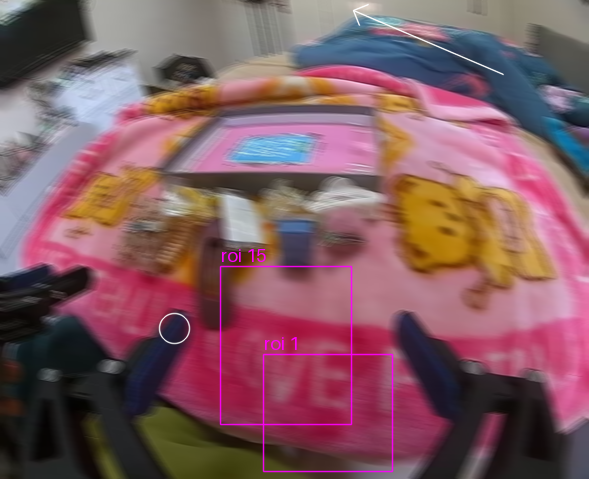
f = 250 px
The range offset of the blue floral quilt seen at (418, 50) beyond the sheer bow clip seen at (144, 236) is 0.221 m.
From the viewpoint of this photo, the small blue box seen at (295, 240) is 0.208 m away.
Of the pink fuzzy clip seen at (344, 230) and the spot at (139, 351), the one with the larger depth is the pink fuzzy clip seen at (344, 230).
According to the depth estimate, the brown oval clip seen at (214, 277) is 0.215 m from the camera.
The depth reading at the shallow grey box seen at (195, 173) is 0.297 m.
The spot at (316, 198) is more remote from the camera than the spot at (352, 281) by 0.047 m.
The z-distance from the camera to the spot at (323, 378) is 0.163 m.
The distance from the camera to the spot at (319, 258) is 0.230 m.
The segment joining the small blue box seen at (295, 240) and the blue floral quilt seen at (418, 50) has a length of 0.631 m.
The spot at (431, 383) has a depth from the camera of 0.069 m.
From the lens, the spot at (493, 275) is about 0.185 m away.
